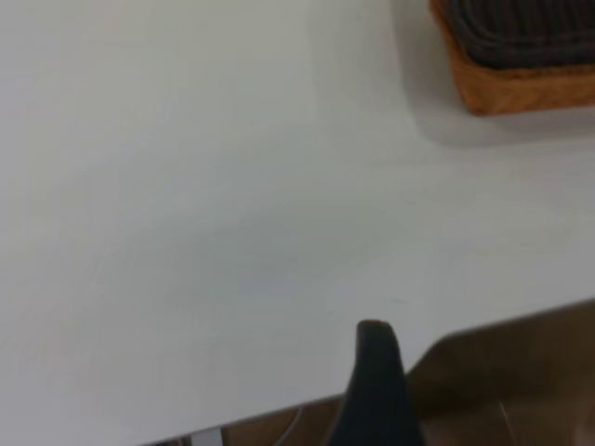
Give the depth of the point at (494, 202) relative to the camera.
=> It's about 51.4 centimetres away.
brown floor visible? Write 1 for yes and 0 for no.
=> 1
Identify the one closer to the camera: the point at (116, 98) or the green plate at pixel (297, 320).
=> I can't spot any green plate.
